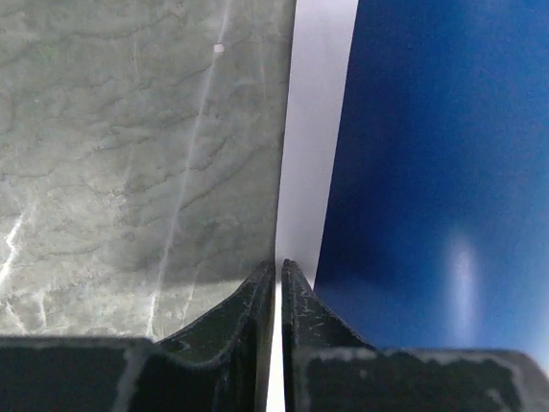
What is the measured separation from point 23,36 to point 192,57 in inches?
1.55

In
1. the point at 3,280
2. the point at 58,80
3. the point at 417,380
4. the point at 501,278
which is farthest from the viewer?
the point at 501,278

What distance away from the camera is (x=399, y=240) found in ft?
0.51

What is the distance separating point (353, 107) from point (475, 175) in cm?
5.5

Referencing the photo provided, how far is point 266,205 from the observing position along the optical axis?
0.454 feet

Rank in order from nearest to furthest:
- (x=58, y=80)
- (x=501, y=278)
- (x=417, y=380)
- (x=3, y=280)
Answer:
(x=417, y=380), (x=58, y=80), (x=3, y=280), (x=501, y=278)

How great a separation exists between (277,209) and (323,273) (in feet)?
0.11

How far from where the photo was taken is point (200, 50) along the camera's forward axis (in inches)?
4.39

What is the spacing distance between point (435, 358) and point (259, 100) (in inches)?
3.95

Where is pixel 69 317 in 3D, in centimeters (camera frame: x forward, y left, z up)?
(14.4, 7.0, -3.8)

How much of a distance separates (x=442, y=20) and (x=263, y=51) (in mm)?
53

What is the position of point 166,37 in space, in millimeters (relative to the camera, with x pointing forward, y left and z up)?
(109, 28, 43)

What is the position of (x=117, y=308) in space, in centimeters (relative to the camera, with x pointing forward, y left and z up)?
(14.6, 5.5, -3.6)

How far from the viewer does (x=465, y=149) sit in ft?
0.46

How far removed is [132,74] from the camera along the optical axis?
0.11m

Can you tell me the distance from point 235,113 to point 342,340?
73 mm

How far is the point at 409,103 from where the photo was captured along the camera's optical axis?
5.07 inches

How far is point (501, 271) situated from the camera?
0.569 ft

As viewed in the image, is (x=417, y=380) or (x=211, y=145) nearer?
(x=417, y=380)

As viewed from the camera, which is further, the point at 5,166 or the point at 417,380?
the point at 5,166

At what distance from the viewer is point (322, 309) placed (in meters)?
0.09

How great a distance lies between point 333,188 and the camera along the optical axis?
0.461 ft
